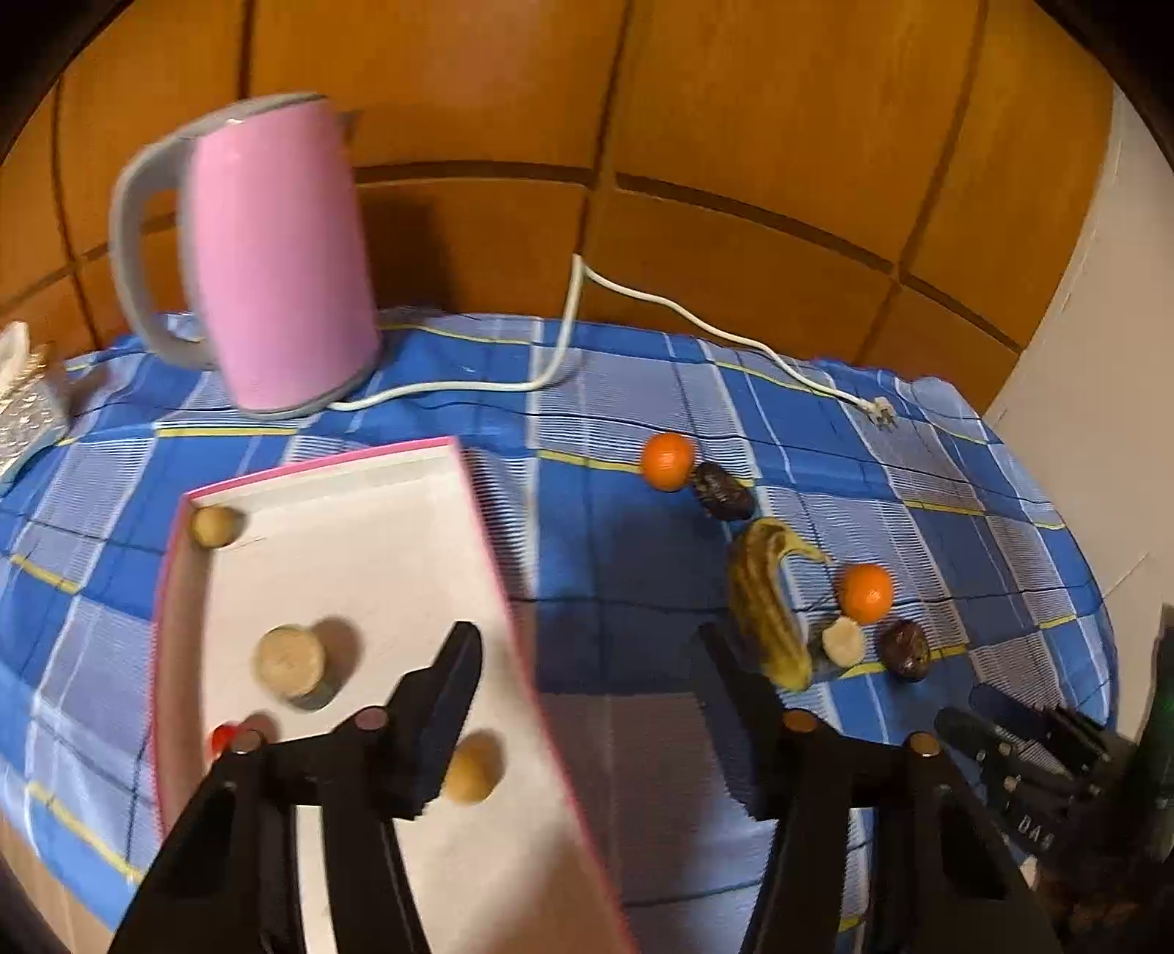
**Question:** Moving the pink kettle which way, right or left, would make it more off-centre in the picture?
(1) right (2) left
**Answer:** (2) left

**Question:** Which way, right or left in the image, would the pink kettle be shoved if the dark fruit at (719, 492) were pushed straight into it?
(1) right (2) left
**Answer:** (2) left

**Question:** If a banner gradually covered the image from the bottom up, which of the small orange at (666, 461) or the pink kettle would be hidden first?
(1) the pink kettle (2) the small orange
**Answer:** (2) the small orange

